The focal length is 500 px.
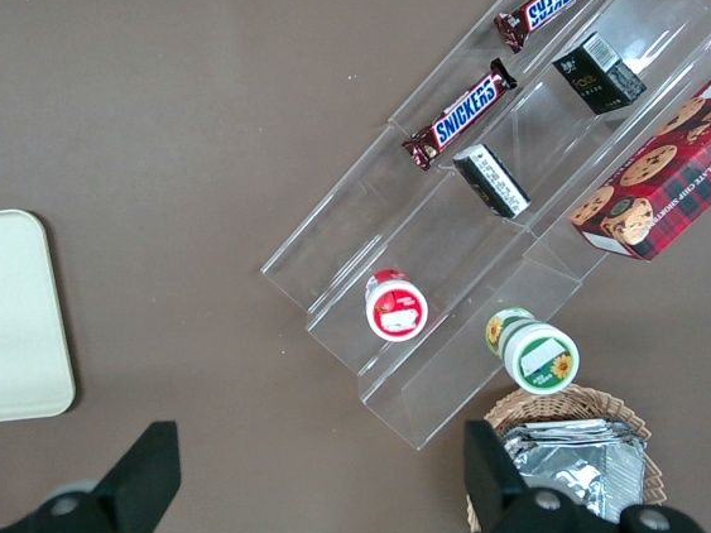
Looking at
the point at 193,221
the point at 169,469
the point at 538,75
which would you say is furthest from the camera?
the point at 193,221

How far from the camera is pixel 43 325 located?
60.0 centimetres

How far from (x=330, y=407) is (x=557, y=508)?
0.55 metres

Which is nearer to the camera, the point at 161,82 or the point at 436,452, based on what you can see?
the point at 161,82

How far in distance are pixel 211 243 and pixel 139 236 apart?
0.08 meters

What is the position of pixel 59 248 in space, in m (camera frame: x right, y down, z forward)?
(-0.345, -0.022, 0.588)

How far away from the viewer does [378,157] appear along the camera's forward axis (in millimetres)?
578

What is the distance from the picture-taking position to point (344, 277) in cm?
59.6

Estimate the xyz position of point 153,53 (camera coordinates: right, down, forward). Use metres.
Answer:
(-0.223, -0.236, 0.551)

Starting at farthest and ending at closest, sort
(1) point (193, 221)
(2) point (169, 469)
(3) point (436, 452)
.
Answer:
(3) point (436, 452) > (1) point (193, 221) > (2) point (169, 469)

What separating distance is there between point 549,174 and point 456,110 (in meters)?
0.17

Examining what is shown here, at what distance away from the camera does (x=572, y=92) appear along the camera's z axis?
0.56 metres

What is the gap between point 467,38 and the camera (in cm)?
55.8

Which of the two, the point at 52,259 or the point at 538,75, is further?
the point at 52,259

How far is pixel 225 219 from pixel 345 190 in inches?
5.71

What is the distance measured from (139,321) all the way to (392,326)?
1.163 feet

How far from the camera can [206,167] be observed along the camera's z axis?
57.5cm

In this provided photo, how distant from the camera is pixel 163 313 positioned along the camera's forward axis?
60.6 centimetres

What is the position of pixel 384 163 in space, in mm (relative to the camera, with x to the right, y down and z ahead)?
(34, -120, 581)

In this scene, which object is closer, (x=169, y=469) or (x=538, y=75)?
(x=169, y=469)

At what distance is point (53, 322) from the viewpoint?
60.1cm

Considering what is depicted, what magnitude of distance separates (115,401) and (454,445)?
43.1 centimetres

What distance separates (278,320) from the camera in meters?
0.61
